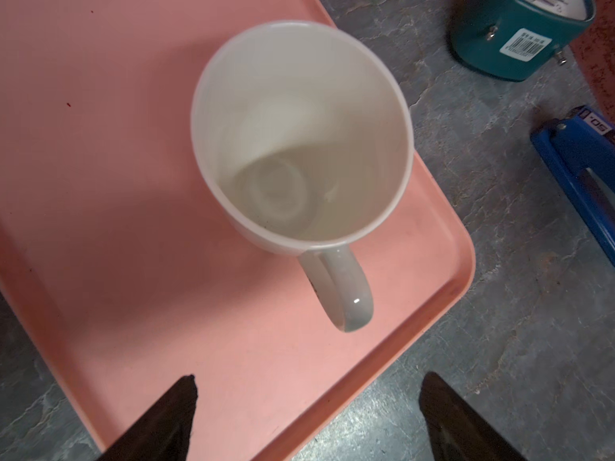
fingertips to the pink tray at (143, 294), forward component along the gripper's pointing direction only? Answer: 7.8 cm.
In gripper coordinates, how is the teal clock at (506, 35) offset from the fingertips? Answer: Right 15.8 cm, up 12.5 cm, forward 19.0 cm.
Determine the left-right offset of the pink tray at (143, 294) from the fingertips. Answer: Left 10.5 cm.
